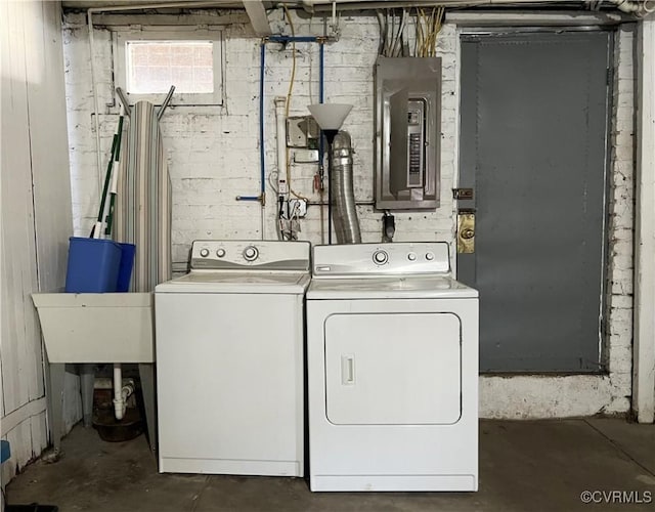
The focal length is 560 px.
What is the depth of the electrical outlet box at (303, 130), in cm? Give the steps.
Endpoints: (286, 132), (320, 132)
Actual size ≈ 18.4 cm
Size in pixels = 320 - 286 = 34 px
Distance = focal length * actual size / size in pixels = 560 * 18.4 / 34 = 303.1 cm
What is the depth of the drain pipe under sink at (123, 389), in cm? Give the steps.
Endpoints: (119, 364), (119, 420)
Actual size ≈ 27.9 cm
Size in pixels = 420 - 364 = 56 px
Distance = focal length * actual size / size in pixels = 560 * 27.9 / 56 = 279.0 cm
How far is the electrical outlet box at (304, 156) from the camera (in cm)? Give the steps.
Endpoints: (292, 156), (318, 156)
Actual size ≈ 14.0 cm
Size in pixels = 318 - 292 = 26 px
Distance = focal length * actual size / size in pixels = 560 * 14.0 / 26 = 301.5 cm
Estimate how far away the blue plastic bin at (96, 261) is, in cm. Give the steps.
Endpoints: (67, 265), (119, 265)
Actual size ≈ 24.4 cm
Size in pixels = 119 - 67 = 52 px
Distance = focal length * actual size / size in pixels = 560 * 24.4 / 52 = 262.8 cm
